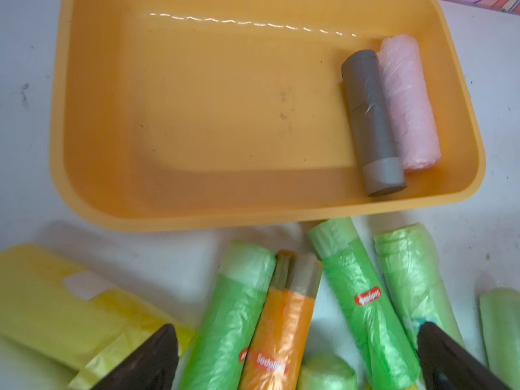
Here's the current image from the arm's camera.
The longest visible dimension of the grey roll located at (370, 120) is 5.9 inches.
In the real scene, the orange-yellow storage box located at (208, 120) and the pink roll located at (411, 103) are separated by 8.6 inches, point to point.
The span of the grey roll located at (370, 120) from edge to edge is 1.6 inches.
